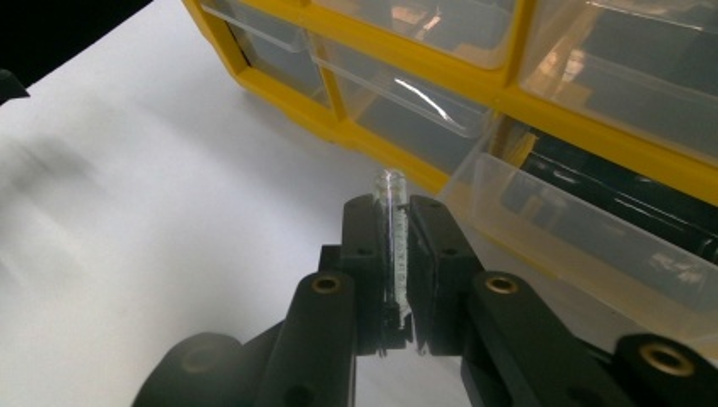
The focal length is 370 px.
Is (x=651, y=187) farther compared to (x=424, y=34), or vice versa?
(x=651, y=187)

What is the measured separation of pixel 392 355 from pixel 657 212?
0.570 ft

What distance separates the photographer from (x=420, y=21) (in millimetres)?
161

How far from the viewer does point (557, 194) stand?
0.477ft

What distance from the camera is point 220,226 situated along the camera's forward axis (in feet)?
0.938

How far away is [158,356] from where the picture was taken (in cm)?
24.5

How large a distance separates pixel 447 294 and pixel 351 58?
163 mm

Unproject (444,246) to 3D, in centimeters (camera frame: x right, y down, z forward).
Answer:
(1.8, 0.9, 7.6)

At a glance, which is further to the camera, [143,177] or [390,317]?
[143,177]

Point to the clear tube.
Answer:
(392,246)

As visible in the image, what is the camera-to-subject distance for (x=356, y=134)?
0.276 metres

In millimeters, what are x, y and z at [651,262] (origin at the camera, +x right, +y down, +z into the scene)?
(112, 23, 139)

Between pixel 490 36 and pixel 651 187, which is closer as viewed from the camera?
pixel 490 36

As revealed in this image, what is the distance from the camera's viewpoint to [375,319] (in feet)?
0.254

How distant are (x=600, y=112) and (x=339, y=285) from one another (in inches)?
4.85

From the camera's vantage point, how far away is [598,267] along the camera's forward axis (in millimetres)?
166

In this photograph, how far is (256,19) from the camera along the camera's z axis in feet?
0.786

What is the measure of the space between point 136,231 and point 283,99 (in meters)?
0.162
